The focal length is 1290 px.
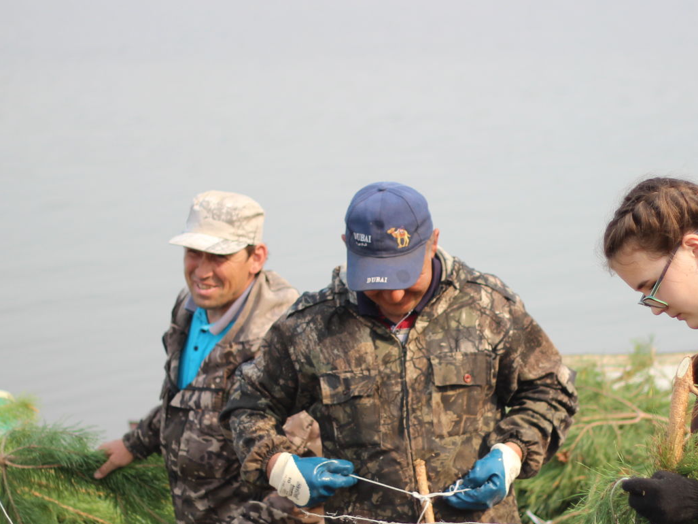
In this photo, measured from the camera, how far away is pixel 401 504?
11.3 ft

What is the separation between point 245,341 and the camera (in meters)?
4.14

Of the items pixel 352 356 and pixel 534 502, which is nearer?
pixel 352 356

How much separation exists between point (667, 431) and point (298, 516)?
158cm

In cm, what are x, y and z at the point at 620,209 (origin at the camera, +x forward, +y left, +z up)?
(277, -58, 11)

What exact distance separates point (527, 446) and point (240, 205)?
1382 mm

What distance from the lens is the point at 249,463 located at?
143 inches

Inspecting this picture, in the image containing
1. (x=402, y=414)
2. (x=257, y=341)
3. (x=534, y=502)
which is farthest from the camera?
(x=534, y=502)

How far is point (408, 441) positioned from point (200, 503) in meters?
1.06

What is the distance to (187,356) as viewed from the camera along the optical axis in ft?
14.4

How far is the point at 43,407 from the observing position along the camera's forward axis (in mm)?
10589

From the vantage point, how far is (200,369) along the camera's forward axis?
4231 mm

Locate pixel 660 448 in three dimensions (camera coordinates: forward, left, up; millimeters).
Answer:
(2752, -674, -401)

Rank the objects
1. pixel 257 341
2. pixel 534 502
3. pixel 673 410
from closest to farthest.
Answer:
pixel 673 410 → pixel 257 341 → pixel 534 502

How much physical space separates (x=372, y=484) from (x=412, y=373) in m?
0.32

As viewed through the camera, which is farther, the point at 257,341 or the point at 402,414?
the point at 257,341

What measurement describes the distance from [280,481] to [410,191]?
861 millimetres

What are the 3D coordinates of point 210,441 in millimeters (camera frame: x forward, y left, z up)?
(4133, 442, -574)

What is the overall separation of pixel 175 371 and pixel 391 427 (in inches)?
44.7

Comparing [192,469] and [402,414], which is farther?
[192,469]

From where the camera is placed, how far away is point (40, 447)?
4796 millimetres

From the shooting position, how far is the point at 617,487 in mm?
2845

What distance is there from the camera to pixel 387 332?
349cm
